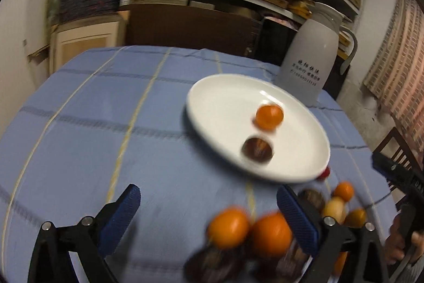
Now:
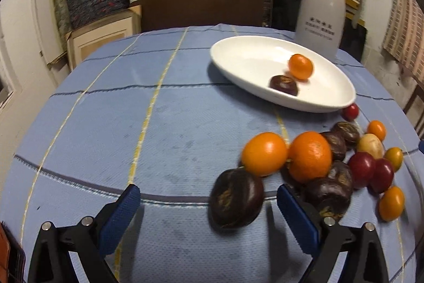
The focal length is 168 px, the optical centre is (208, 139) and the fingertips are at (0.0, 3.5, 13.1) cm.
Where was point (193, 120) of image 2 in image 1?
[161, 182]
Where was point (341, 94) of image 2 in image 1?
[315, 158]
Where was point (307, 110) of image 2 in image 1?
[277, 180]
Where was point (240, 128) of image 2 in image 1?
[208, 195]
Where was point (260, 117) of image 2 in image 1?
[230, 182]
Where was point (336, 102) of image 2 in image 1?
[308, 169]
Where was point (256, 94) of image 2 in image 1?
[227, 160]
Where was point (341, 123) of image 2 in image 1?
[308, 192]
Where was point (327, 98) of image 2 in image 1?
[300, 164]
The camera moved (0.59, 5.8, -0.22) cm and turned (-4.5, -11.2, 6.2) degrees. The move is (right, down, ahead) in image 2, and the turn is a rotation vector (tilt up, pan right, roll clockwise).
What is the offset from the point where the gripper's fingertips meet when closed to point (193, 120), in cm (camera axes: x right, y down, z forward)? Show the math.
Match in image 1: (161, 182)
Lens distortion: small
With the camera's turn undone = (161, 182) rotated by (4.5, 11.2, -6.2) degrees = (199, 170)
Shift in y = 170 - 120 = 50 px
Pixels from centre = 170 - 139 = 31 px
Depth = (focal length · move down - pixels from centre · move ahead) / shift = (168 · 5.8 - 31 · (-0.22)) / 50 = (974.4 - (-6.82)) / 50 = 981.22 / 50 = 19.6 cm
Right of the camera = (x - centre x) · depth / focal length = (193 - 208) · 19.6 / 168 = -1.8 cm
Down from the camera = (y - centre y) · depth / focal length = (120 - 139) · 19.6 / 168 = -2.2 cm
From the fingertips = (right, down, depth) - fingertips = (-1.8, -2.2, 19.6) - (0.0, 3.5, 13.1) = (-1.8, -5.7, 6.5) cm
Would closing now pinch that exact spot? no
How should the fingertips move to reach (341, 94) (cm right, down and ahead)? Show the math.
Match in image 1: (315, 158)
Lens distortion: too large to triangulate
Estimated depth ≈ 20.9 cm
Right of the camera ≈ 22.5 cm
Down from the camera ≈ -7.6 cm
From the fingertips = (right, down, depth) - fingertips = (22.5, -7.6, 20.9) - (0.0, 3.5, 13.1) = (22.5, -11.1, 7.8) cm
Would closing now pinch that exact spot? no
